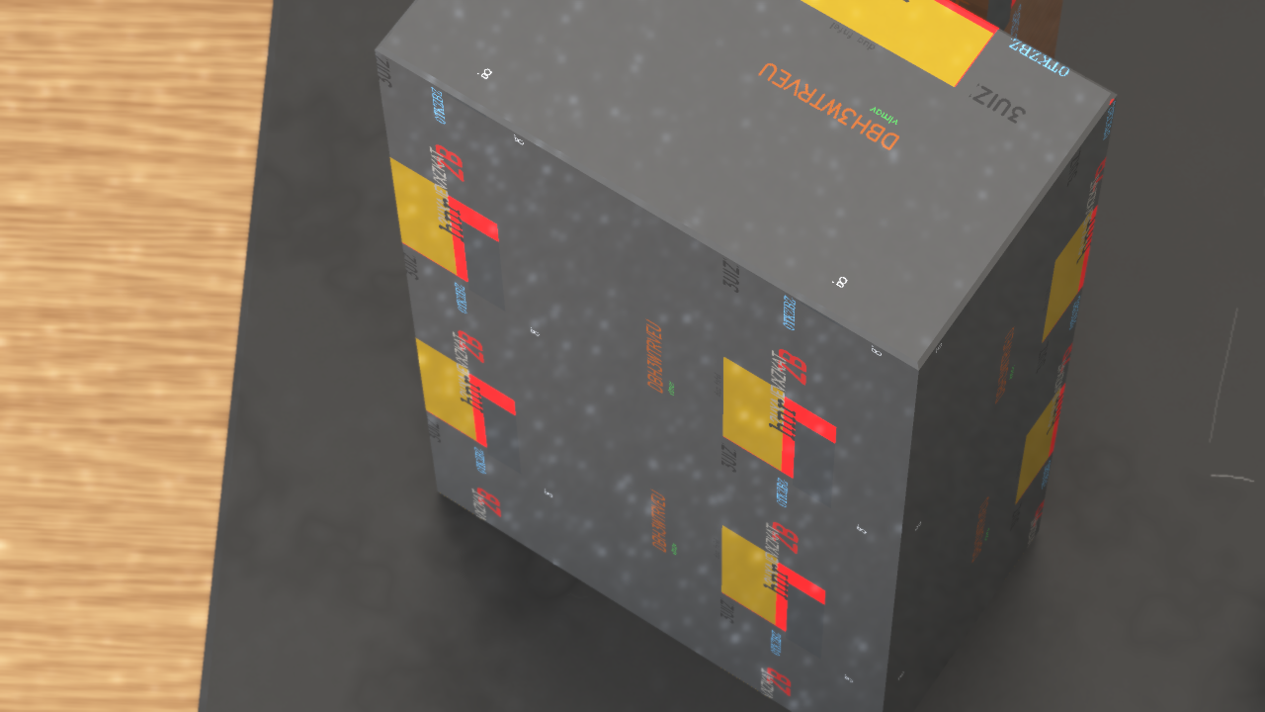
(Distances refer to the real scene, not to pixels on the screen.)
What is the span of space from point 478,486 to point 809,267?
171 mm

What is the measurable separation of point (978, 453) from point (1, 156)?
44.92 inches

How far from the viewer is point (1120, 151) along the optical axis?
0.84 metres

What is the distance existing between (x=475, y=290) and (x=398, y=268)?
123 mm

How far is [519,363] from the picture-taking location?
2.384ft

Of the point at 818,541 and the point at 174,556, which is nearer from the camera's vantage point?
the point at 818,541

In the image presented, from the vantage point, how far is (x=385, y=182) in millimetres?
841

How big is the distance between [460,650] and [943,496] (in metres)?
0.13

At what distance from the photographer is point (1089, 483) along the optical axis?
808mm

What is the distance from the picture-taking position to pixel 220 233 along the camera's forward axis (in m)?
1.77

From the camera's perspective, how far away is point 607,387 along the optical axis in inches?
27.97

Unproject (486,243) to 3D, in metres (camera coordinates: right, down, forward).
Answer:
(-0.025, -0.019, 0.691)

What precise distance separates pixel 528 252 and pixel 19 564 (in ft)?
3.45

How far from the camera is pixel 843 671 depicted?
2.468ft

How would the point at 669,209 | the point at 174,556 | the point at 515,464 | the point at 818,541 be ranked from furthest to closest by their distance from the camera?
1. the point at 174,556
2. the point at 515,464
3. the point at 818,541
4. the point at 669,209

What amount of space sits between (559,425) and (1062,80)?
0.13 meters

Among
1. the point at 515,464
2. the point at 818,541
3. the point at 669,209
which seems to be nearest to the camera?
the point at 669,209

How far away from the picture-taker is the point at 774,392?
66.8 centimetres

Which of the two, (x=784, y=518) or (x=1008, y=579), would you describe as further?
(x=1008, y=579)

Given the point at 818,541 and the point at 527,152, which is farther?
the point at 818,541

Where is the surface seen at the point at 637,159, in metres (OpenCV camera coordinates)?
(0.001, -0.031, 0.644)

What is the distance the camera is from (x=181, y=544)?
170.5cm

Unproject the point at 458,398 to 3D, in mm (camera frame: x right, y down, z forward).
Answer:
(-33, 8, 759)
